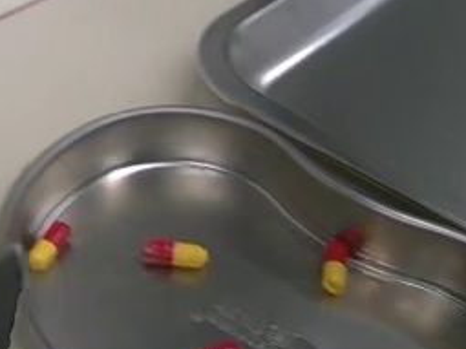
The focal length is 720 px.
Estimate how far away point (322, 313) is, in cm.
21.8
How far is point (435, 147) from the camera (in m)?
0.28
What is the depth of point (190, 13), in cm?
33.7
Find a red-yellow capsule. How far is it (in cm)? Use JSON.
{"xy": [161, 254], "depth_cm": 23.0}
